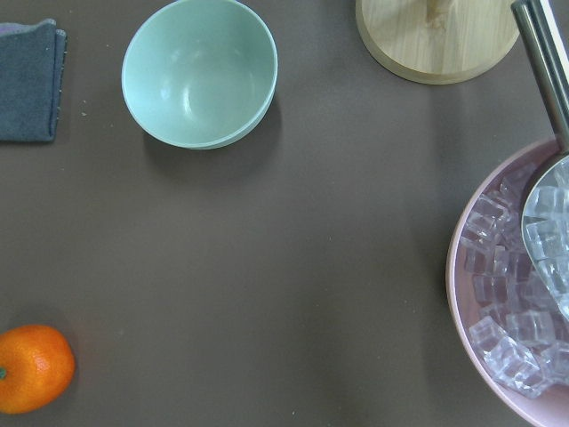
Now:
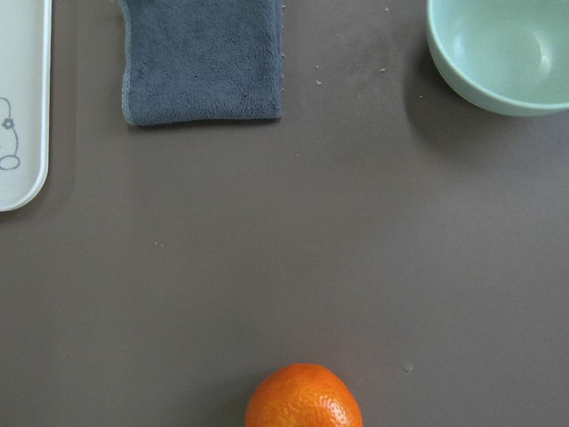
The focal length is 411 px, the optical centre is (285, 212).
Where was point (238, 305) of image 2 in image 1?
[9, 281]
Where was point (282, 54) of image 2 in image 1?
[59, 91]
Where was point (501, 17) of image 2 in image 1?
[214, 67]
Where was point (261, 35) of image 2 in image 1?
[41, 76]
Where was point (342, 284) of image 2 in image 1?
[82, 268]
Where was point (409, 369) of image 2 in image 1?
[121, 333]
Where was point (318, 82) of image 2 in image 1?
[84, 114]
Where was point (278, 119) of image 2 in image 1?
[51, 141]
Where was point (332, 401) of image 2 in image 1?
[29, 349]
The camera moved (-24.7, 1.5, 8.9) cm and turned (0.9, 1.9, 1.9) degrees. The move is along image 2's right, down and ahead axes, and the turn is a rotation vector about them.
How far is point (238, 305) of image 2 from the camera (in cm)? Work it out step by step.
Same point in image 1: (9, 281)
Lens distortion: small
With the camera's turn undone = (9, 281) rotated by (-0.9, -1.9, -1.9) degrees = (-9, 299)
Parallax in x = -9 − 238 = -247 px
Pixels from centre = -9 − 285 = -294 px
Depth = (focal length × move right − pixels from centre × move ahead) ÷ parallax = (411 × (-24.7) − (-294) × 8.9) ÷ (-247) = (-10151.7 − (-2616.6)) ÷ (-247) = -7535.1 ÷ (-247) = 30.5 cm
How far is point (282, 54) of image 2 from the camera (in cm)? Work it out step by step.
Same point in image 1: (59, 91)
Lens distortion: small
With the camera's turn undone = (59, 91) rotated by (-0.9, -1.9, -1.9) degrees = (38, 104)
Parallax in x = 38 − 282 = -244 px
Pixels from centre = 38 − 285 = -247 px
Depth = (focal length × move right − pixels from centre × move ahead) ÷ parallax = (411 × (-24.7) − (-247) × 8.9) ÷ (-244) = (-10151.7 − (-2198.3)) ÷ (-244) = -7953.4 ÷ (-244) = 32.6 cm
